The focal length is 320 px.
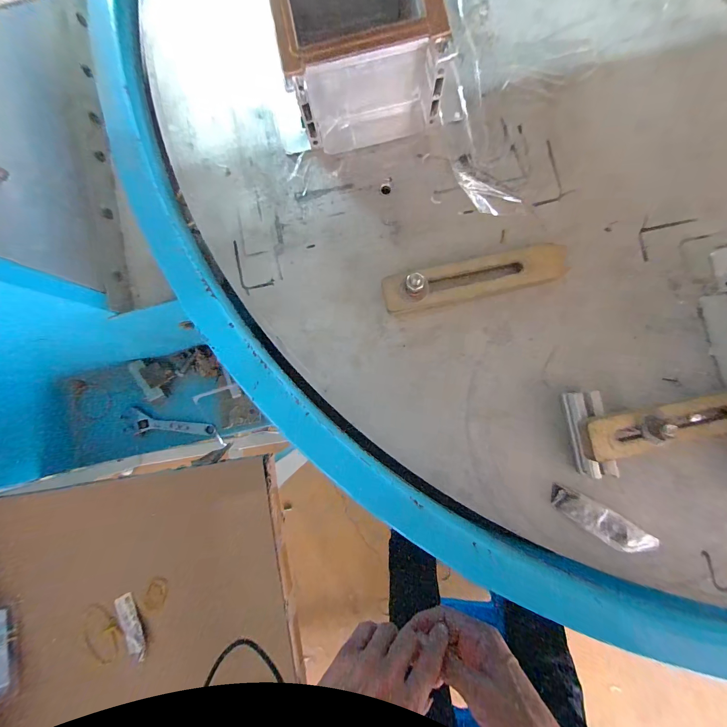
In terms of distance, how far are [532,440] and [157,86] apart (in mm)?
466

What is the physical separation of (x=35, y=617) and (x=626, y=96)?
86.6 cm

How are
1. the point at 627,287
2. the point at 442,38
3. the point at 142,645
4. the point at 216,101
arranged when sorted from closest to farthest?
the point at 442,38, the point at 627,287, the point at 216,101, the point at 142,645

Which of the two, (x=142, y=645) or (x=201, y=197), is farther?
(x=142, y=645)

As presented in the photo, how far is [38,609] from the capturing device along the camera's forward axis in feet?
1.356

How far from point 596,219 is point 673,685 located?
167.6 centimetres

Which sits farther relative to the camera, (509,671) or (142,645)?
(142,645)

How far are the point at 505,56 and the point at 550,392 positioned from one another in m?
0.295

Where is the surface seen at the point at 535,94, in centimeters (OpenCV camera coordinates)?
(15.0, -23.4, 27.7)

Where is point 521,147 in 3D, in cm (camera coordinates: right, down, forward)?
(13.5, -18.6, 27.3)

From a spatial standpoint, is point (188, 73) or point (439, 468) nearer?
point (439, 468)

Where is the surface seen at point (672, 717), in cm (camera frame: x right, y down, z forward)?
(102.9, 117.6, 105.6)

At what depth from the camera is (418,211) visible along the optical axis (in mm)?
271

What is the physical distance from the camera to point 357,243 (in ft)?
0.892

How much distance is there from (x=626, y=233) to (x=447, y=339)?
0.570ft

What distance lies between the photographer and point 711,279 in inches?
10.00

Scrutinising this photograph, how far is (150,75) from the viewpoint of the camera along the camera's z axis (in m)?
0.303

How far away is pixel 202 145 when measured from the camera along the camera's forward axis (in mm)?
293

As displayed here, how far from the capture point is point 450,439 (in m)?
0.258

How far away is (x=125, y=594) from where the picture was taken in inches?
15.97

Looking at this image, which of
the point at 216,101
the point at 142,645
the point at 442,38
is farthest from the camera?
the point at 142,645

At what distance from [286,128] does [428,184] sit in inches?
5.46

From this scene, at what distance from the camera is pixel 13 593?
41.2 centimetres
